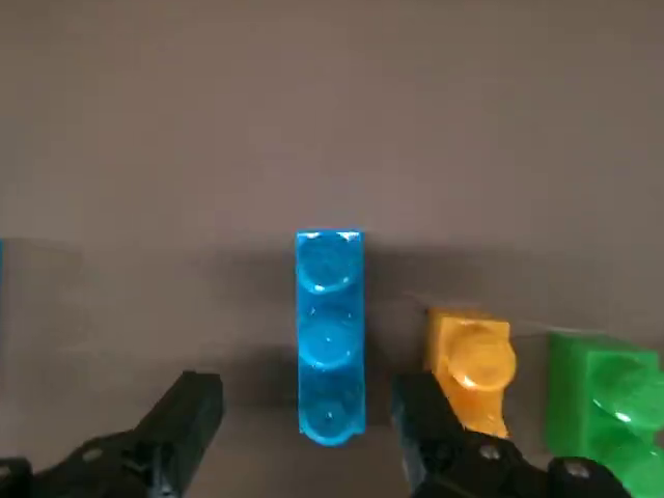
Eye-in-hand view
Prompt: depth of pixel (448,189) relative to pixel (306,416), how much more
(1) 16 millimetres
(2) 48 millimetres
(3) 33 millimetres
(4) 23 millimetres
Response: (2)

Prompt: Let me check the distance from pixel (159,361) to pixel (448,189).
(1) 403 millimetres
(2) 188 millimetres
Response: (2)

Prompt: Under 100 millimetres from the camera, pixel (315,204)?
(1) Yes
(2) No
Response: (2)

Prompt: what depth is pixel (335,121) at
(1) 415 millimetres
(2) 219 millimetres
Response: (2)

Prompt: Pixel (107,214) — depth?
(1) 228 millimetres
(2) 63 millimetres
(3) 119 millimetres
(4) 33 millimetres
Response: (1)

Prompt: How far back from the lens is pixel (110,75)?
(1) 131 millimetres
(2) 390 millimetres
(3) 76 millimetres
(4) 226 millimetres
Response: (4)

